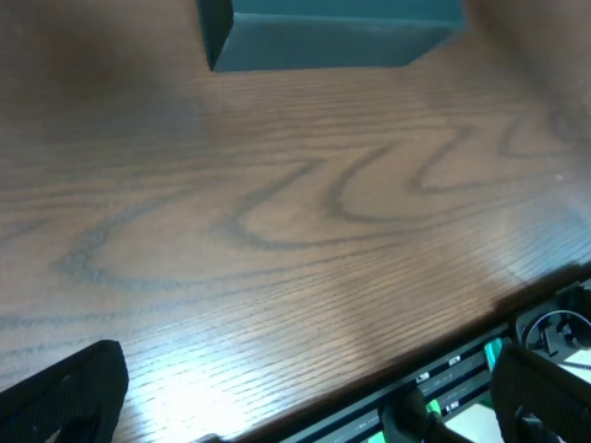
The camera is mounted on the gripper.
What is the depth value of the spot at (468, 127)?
43.4 centimetres.

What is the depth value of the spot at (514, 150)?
46.0 centimetres.

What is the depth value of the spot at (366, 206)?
37.4 centimetres.

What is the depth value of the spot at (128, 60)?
30.3 centimetres.

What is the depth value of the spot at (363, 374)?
35.9 centimetres.

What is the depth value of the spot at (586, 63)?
53.1 centimetres.

